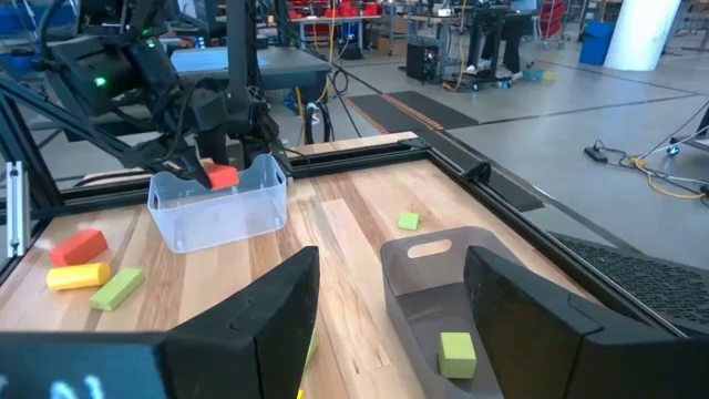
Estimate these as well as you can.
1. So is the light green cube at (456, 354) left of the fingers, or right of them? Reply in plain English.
Confirmed: right.
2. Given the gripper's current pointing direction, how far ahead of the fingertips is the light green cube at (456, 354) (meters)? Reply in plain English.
Something like 0.169 m.
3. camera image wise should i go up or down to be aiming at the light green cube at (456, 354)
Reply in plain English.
In the picture, down.
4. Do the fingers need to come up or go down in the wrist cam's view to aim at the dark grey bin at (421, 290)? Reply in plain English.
Move down in the image.
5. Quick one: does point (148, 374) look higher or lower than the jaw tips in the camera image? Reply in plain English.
Point (148, 374) is lower in the camera image.
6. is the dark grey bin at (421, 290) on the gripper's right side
Yes.
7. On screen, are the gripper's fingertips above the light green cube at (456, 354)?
Yes.
